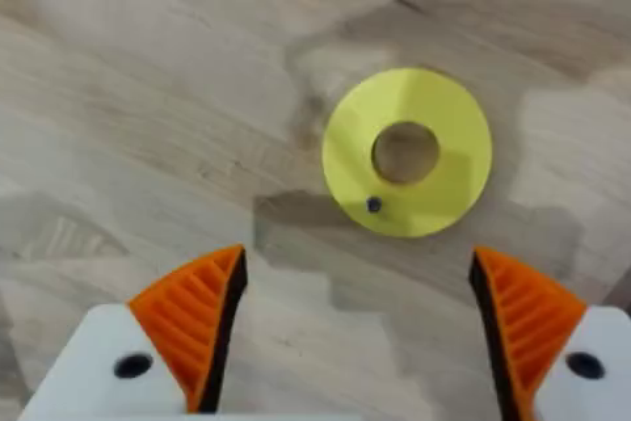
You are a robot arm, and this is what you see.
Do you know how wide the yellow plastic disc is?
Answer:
approx. 88 mm
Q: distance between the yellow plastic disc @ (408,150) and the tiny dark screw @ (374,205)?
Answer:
approx. 36 mm
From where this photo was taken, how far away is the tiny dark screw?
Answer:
approx. 262 mm
